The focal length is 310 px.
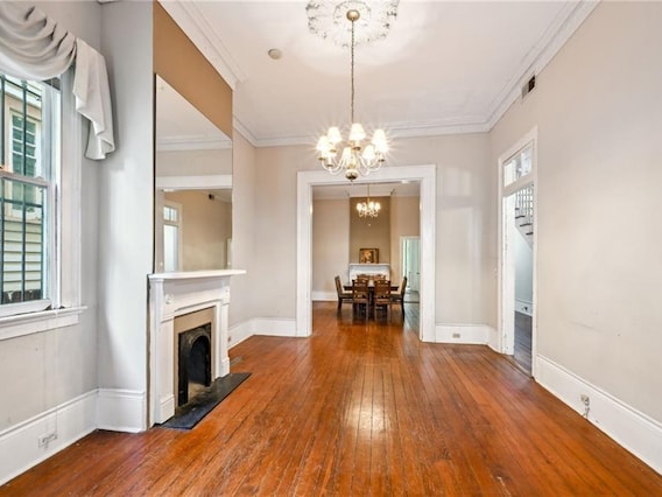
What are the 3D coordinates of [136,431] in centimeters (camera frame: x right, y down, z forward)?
(-141, 133, 229)

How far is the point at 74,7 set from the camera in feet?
7.24

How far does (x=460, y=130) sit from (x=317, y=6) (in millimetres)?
3085

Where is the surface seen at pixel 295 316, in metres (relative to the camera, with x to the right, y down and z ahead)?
(-0.58, 1.12, 5.16)

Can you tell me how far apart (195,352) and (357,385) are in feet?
5.33

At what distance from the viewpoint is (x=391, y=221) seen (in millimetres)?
10235

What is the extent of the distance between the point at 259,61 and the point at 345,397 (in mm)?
3485

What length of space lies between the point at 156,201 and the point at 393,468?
2456 millimetres

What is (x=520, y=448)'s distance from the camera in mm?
2100

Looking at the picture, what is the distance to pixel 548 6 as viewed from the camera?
8.45 ft

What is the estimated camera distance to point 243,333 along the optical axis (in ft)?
16.1

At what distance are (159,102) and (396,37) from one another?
2.17m

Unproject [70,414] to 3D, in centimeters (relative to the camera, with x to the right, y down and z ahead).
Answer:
(-178, 114, 216)

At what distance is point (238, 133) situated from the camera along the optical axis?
476 centimetres

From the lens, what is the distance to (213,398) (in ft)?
9.25

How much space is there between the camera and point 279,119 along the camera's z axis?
463 cm

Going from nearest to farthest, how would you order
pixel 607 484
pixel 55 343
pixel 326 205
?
pixel 607 484
pixel 55 343
pixel 326 205

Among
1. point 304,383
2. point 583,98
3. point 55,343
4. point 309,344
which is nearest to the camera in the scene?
point 55,343

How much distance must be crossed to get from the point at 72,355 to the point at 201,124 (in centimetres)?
216

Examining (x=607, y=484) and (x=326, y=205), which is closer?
(x=607, y=484)

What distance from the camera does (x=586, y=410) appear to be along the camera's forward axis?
2467 millimetres

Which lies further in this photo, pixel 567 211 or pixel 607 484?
pixel 567 211

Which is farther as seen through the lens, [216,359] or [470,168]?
[470,168]
